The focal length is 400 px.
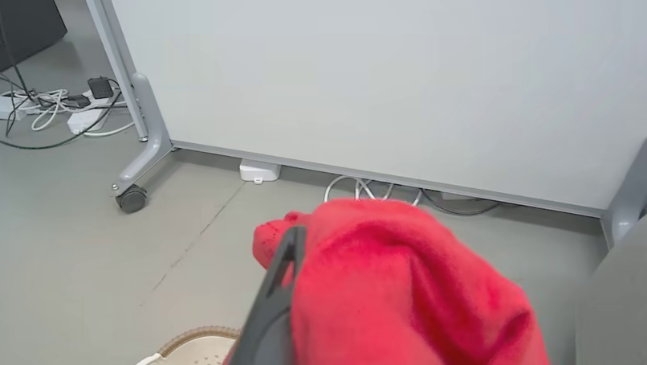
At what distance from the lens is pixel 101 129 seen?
1.161 metres

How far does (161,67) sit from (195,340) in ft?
1.940

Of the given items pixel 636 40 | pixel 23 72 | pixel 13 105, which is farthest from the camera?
pixel 23 72

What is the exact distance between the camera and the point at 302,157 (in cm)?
84.0

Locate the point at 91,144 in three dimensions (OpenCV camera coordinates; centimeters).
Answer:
(-65.7, -10.9, 110.2)

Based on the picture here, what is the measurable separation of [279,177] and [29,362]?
59.2 cm

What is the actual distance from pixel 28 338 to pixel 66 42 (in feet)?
5.601

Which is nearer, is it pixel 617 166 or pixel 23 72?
pixel 617 166

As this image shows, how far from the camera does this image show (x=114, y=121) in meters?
1.188

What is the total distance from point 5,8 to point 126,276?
1.571m

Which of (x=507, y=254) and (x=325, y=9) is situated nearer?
(x=325, y=9)

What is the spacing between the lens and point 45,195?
3.042 ft

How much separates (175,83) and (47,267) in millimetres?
452

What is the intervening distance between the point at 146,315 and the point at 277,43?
20.58 inches

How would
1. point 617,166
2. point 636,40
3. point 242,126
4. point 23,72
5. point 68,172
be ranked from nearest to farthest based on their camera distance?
point 636,40, point 617,166, point 242,126, point 68,172, point 23,72

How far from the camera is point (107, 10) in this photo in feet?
2.555

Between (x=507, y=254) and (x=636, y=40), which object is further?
(x=507, y=254)

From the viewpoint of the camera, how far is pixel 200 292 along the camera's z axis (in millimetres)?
683

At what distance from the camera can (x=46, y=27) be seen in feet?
6.019

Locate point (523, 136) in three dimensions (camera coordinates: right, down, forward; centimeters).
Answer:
(32.6, -7.5, 65.3)

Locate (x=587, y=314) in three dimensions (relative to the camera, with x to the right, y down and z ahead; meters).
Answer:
(0.305, 0.152, 0.441)

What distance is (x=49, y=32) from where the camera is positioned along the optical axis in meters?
1.844

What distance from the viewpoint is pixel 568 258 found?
704 millimetres
